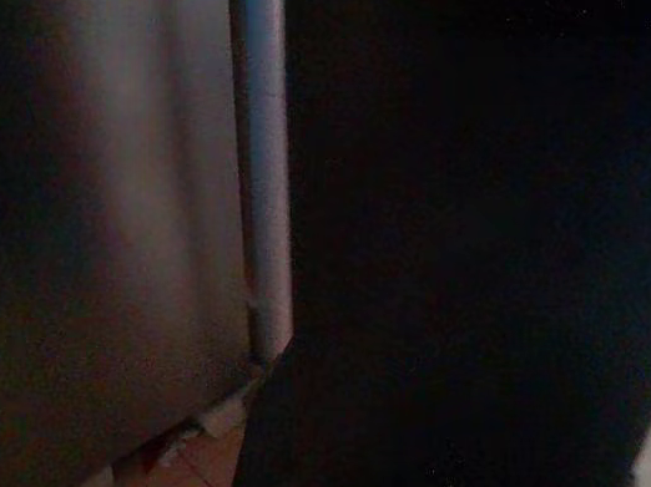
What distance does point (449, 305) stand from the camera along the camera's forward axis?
0.05 meters

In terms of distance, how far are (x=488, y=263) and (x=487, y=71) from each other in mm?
17

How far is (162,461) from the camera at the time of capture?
106.2 centimetres

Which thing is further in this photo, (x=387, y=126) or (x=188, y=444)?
(x=188, y=444)

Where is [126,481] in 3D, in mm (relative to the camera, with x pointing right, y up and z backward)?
(-397, -476, -1018)

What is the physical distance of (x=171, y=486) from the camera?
100.6 centimetres

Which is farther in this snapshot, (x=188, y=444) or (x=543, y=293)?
(x=188, y=444)

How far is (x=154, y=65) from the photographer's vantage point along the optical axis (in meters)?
0.81

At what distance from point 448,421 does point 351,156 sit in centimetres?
3.0

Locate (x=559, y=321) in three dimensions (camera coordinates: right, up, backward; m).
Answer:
(0.022, -0.007, -0.047)

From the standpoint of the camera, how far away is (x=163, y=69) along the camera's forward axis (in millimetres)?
818

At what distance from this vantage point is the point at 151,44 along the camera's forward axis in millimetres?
794

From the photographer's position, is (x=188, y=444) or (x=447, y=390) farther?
(x=188, y=444)

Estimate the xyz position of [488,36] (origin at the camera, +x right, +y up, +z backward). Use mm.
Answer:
(13, 16, -40)

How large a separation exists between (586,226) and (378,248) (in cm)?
1.8

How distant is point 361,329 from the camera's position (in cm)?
5.1

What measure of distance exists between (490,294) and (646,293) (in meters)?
0.01

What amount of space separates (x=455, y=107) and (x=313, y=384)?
3.0 cm

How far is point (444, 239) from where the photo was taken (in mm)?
46

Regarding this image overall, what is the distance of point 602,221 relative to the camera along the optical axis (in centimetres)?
4.3
